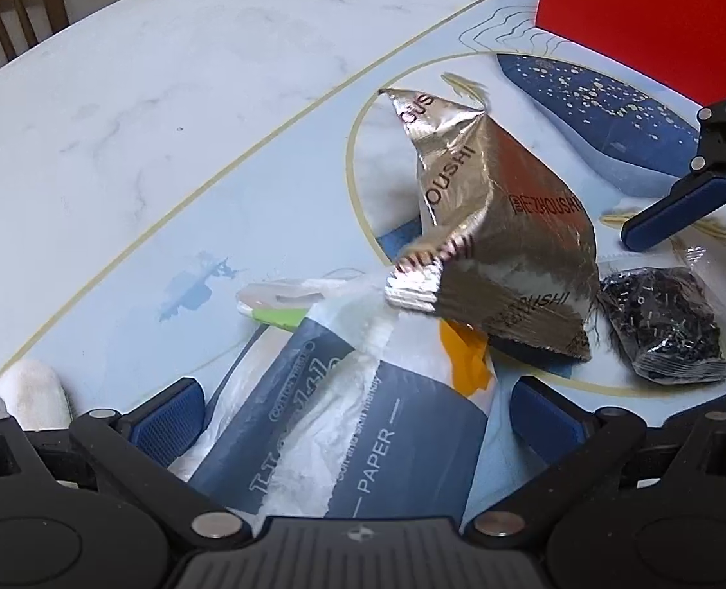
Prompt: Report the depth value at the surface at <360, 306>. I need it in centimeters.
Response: 11.6 cm.

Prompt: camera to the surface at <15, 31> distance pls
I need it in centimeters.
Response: 68.4 cm.

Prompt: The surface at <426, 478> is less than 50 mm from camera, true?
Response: No.

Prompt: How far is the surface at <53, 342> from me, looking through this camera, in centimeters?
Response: 16.6 cm.

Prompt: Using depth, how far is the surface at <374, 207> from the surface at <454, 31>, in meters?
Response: 0.196 m.

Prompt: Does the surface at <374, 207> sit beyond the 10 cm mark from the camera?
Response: Yes.

